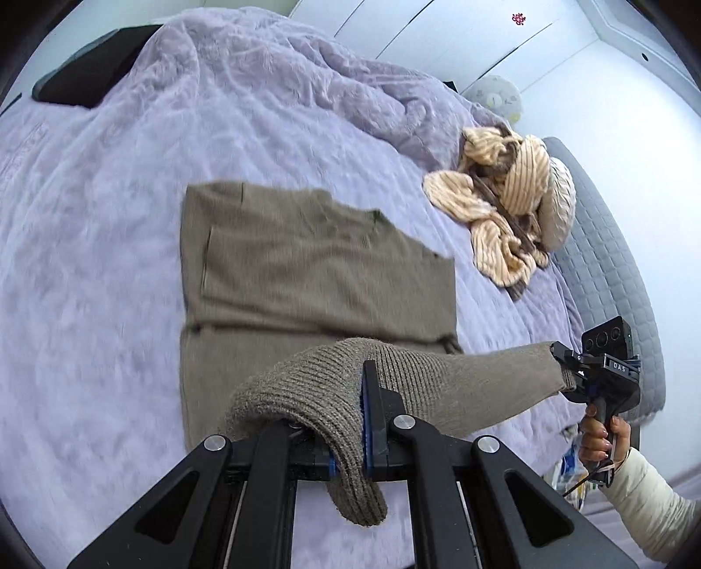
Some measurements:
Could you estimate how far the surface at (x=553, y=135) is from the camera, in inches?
48.8 inches
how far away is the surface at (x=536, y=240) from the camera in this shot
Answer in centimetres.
75.4 centimetres
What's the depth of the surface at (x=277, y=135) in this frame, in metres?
0.376 metres
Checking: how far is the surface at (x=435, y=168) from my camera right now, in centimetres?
69.0 centimetres
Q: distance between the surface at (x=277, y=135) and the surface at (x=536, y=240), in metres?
0.849 metres
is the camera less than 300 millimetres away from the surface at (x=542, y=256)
no
